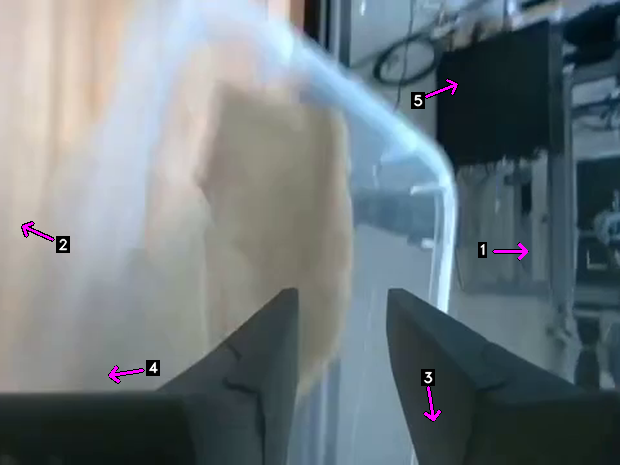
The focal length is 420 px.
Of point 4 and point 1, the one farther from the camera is point 1.
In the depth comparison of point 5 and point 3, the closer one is point 3.
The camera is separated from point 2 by 21.3 centimeters.
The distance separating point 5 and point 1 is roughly 131.9 centimeters.
